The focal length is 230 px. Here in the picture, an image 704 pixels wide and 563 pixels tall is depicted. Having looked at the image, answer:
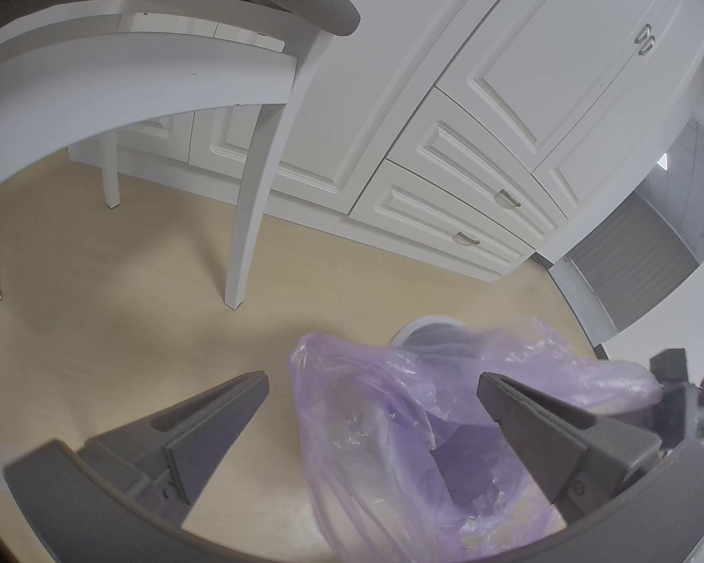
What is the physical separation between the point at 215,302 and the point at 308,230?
1.028 feet

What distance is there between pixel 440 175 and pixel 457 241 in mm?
273

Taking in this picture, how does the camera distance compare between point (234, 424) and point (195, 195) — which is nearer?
point (234, 424)

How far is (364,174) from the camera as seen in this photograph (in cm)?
49.5

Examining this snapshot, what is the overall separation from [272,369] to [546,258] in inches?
101.46

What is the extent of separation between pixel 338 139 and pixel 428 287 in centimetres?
51.3

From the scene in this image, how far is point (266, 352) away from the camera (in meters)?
0.384

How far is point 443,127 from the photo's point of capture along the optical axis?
1.330 feet

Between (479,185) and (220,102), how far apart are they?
62.0 cm

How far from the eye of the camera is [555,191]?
1.798 feet

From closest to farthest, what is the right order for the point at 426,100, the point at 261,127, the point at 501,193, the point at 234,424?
the point at 234,424, the point at 261,127, the point at 426,100, the point at 501,193

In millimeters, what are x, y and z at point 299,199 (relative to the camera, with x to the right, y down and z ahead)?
(-132, -198, 543)

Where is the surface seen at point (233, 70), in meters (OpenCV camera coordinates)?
(-0.069, -0.113, 0.090)

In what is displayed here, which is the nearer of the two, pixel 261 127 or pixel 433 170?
pixel 261 127

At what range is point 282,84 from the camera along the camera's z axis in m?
0.137

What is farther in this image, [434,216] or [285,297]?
[434,216]

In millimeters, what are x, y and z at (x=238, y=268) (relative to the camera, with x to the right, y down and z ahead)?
(-162, -17, 316)

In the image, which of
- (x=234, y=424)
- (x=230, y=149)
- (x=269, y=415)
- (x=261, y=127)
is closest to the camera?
(x=234, y=424)

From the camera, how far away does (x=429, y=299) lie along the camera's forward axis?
685 mm

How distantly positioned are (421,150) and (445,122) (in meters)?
0.082

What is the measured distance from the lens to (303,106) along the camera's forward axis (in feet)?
1.190

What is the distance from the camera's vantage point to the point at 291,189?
1.660 ft

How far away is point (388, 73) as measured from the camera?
12.53 inches
